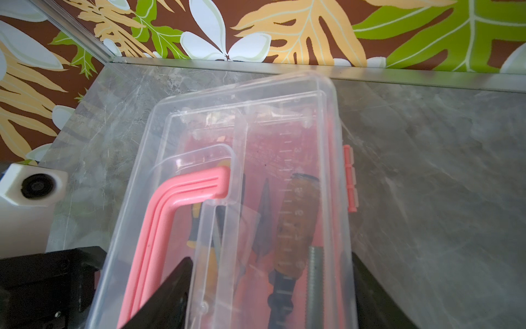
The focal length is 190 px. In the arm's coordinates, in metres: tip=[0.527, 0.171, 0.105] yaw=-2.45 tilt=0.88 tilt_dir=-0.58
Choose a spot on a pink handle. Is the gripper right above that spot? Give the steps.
Pink handle: pixel (178, 186)
Spot straight below the gripper: (298, 252)
Offset right in the image ≈ -0.040 m
Offset up in the image ≈ 0.040 m
Image right, in the arm's axes = (cos(yaw), sin(yaw)) = (cos(-2.45), sin(-2.45)) = (-0.770, -0.638)
Image up, in the arm's axes = (-sin(yaw), cos(yaw)) = (0.638, -0.770)
Move = offset right × image right + offset up × image up = -0.040 × (-0.770, -0.638) + 0.040 × (0.638, -0.770) = (0.056, -0.005) m
Target = tip + move = (0.527, 0.171) + (0.056, -0.005) = (0.583, 0.166) m
Length of the move = √(0.056² + (-0.005)²) = 0.056 m
Lined up (within 0.02 m)? 0.056 ≥ 0.02, so no
